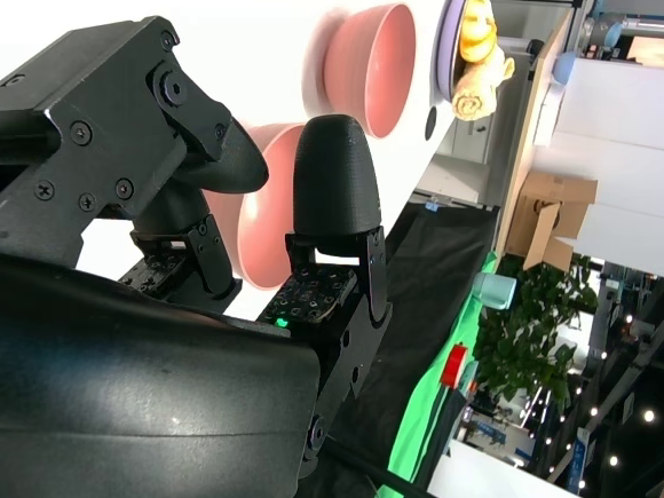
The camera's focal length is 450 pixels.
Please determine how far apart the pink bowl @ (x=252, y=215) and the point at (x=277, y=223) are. 2.4 centimeters
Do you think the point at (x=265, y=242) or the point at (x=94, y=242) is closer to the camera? The point at (x=94, y=242)
